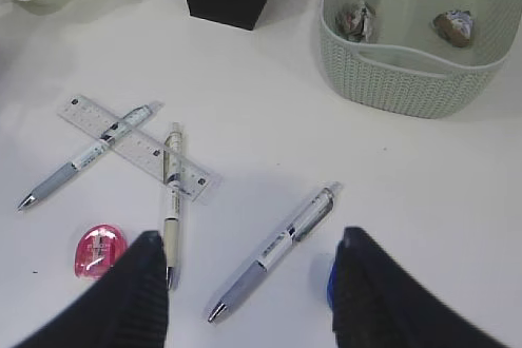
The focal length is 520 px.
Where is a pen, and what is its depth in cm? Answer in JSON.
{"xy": [309, 217], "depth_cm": 41.2}
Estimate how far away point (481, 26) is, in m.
0.499
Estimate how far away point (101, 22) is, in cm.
55.1
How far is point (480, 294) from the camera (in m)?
0.381
